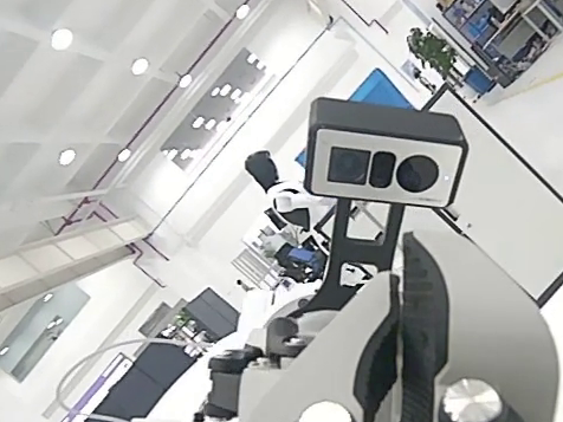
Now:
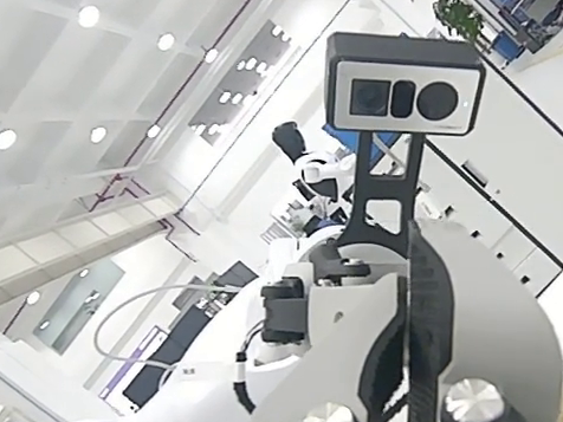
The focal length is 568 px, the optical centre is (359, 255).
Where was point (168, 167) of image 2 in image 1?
[138, 191]
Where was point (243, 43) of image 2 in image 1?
[217, 69]
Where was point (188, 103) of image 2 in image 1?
[161, 128]
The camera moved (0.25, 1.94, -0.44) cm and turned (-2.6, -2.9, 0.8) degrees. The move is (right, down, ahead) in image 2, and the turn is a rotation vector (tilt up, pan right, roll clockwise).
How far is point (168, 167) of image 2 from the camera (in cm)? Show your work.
Match in image 1: (138, 191)
Lens distortion: small
With the camera's turn undone = (138, 191) rotated by (2.6, 2.9, -0.8) degrees = (168, 169)
Disparity in y = 169 - 167 = 2 px, too small to triangulate
Estimated depth ≈ 709.6 cm
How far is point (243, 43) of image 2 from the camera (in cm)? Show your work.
Match in image 1: (217, 69)
Lens distortion: small
With the camera's turn undone = (217, 69) rotated by (2.6, 2.9, -0.8) degrees = (242, 44)
Disparity in x = 242 - 243 = -1 px, too small to triangulate
Estimated depth ≈ 668.0 cm
